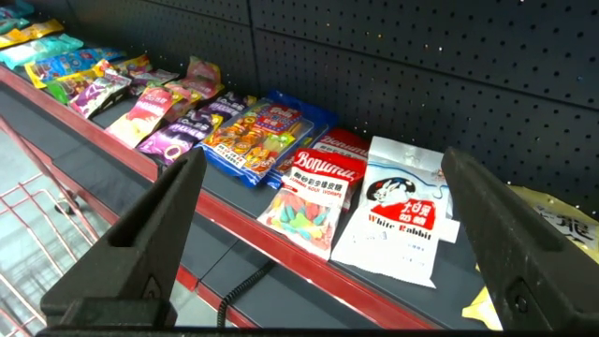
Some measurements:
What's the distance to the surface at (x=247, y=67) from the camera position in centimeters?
72.4
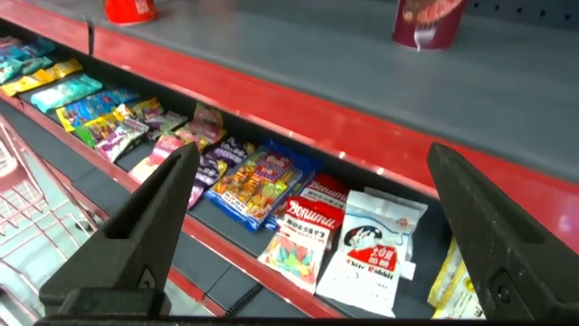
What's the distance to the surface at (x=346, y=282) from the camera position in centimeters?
54.1
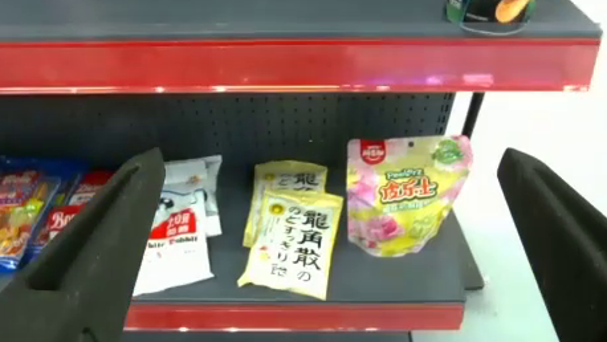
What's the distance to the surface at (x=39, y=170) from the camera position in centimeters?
79.8
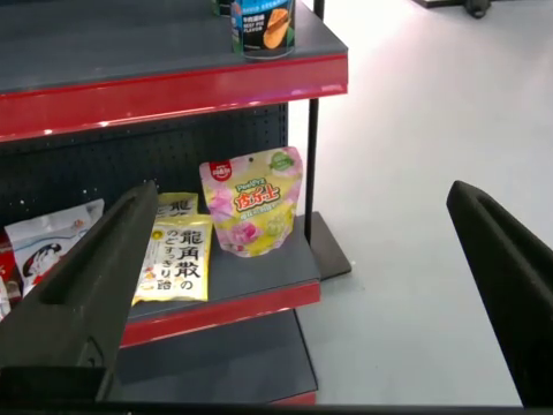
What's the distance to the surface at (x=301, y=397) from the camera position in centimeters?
95.6
